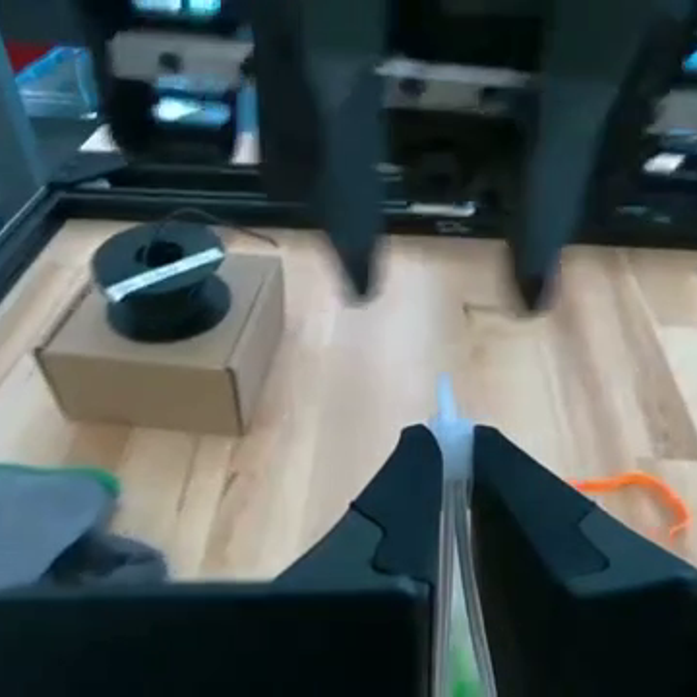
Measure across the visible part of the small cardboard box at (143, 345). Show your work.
Real size ≈ 12.4 cm
Edge pixels: (41, 345), (275, 345)
Apparent size = 275 − 41 = 234 px
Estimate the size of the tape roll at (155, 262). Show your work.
Real size ≈ 5.5 cm
Edge pixels: (108, 295), (217, 268)
Apparent size = √((217 − 108)² + (295 − 268)²) = 112 px
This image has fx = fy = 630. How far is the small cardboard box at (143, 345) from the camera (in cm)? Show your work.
Distance from the camera = focal length × real size ÷ apparent size = 630 × 12.4 ÷ 234 = 33.4 cm
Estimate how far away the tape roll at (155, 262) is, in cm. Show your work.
Distance from the camera = focal length × real size ÷ apparent size = 630 × 5.5 ÷ 112 = 30.9 cm
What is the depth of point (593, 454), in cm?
34.7
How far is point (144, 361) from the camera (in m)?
0.317
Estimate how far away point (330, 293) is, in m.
0.447
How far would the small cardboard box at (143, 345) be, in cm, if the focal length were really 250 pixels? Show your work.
Distance from the camera = focal length × real size ÷ apparent size = 250 × 12.4 ÷ 234 = 13.2 cm
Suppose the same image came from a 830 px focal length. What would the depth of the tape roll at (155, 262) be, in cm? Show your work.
Distance from the camera = focal length × real size ÷ apparent size = 830 × 5.5 ÷ 112 = 40.8 cm
